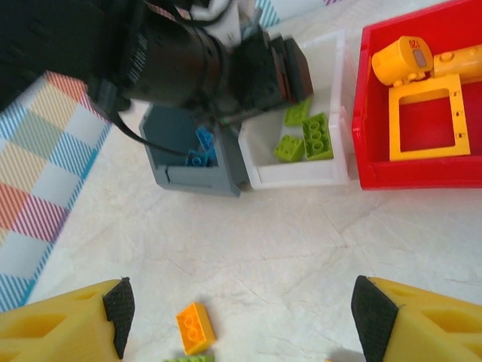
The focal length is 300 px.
Hey, if I want the gripper to line up with the red container located at column 449, row 26, should it head down or up in the picture? up
The gripper should line up with the red container located at column 449, row 26; which way should it move sideways? right
If a person nudged the white container located at column 335, row 97 into line with the gripper, toward which side of the image would they nudge it? left
Along the horizontal axis of the image, is the red container located at column 449, row 26 left or right of the green brick located at column 318, row 148? right
which way vertically in the image should the gripper go to move toward the white container located at column 335, row 97, down or up? up
